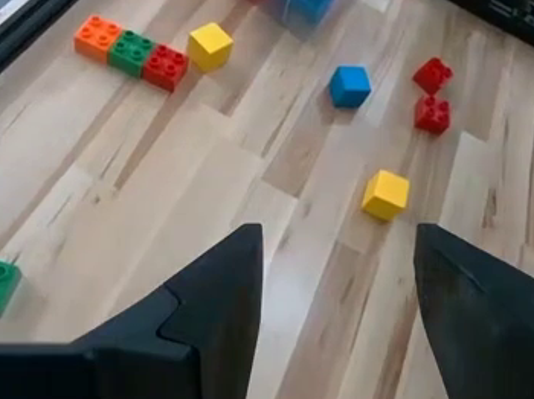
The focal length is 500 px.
To close the gap between the blue cube at [348, 82] and the red block at [434, 75] by moving only the blue cube at [348, 82], which way should the arm slide it in the image, right or left?
[1] right
[2] left
1
Which way, left or right in the camera's view, would the blue cube at [348, 82] move if kicked on the side turned away from the red block at [434, 75]?
[1] right
[2] left
1
Cutting away the image from the bottom up, is the blue cube at [348, 82] gone before the yellow cube at [385, 194]?
[1] yes
[2] no
2
